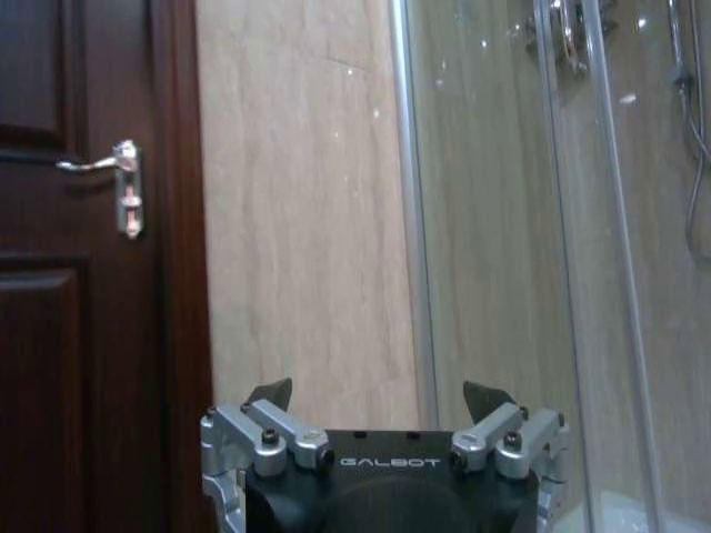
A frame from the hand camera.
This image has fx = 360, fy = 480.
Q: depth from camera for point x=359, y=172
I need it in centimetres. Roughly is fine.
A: 85 centimetres
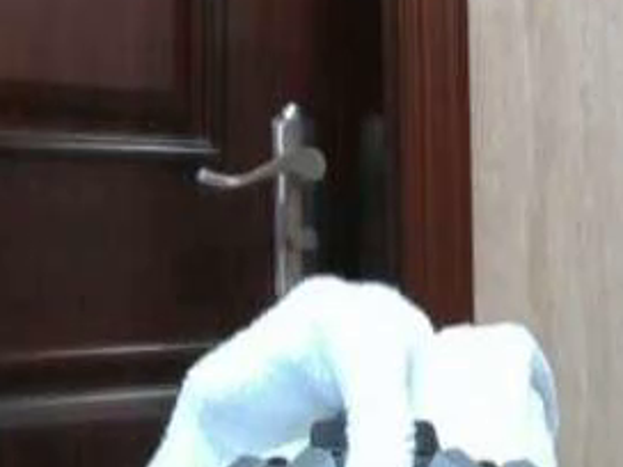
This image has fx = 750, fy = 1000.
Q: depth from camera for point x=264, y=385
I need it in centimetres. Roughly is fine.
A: 23 centimetres
